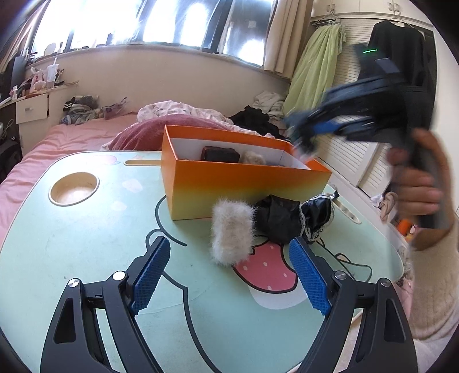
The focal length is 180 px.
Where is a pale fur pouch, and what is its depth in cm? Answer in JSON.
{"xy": [231, 217], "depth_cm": 13.8}
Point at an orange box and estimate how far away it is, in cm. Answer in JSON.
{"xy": [195, 184], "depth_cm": 16.3}
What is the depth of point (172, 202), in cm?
16.6
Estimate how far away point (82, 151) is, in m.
0.590
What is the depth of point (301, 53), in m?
1.028
